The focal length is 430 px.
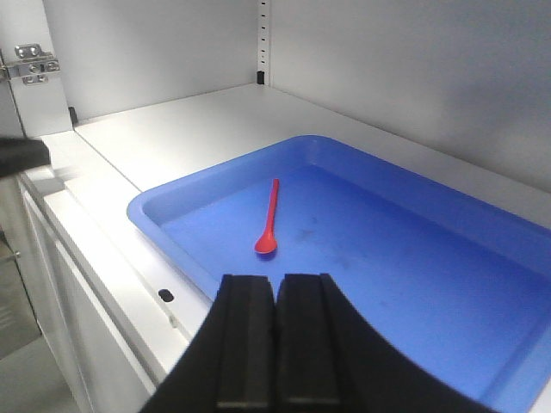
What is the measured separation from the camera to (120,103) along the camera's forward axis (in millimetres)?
661

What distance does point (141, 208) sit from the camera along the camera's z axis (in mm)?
376

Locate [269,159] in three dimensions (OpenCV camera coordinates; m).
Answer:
(-0.007, -0.038, 0.481)

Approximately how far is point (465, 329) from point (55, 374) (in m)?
1.28

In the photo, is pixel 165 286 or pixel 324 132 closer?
pixel 165 286

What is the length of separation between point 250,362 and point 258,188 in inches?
15.31

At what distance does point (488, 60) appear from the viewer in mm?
493

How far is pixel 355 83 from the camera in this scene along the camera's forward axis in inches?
25.56

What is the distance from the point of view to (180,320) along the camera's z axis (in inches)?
12.13

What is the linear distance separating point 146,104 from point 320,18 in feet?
1.01

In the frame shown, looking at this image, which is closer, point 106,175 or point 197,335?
point 197,335

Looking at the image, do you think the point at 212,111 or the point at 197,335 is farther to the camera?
the point at 212,111

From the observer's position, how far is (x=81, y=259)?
15.66 inches

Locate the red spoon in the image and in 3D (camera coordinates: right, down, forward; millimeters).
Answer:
[266,243], at (-9, 45, 379)

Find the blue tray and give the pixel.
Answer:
[482,225]

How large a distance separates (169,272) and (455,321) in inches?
8.85

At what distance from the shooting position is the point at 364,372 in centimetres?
7.1

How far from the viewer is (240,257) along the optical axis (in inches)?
14.47

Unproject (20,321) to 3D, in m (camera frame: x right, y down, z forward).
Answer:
(-0.694, 0.349, 1.160)
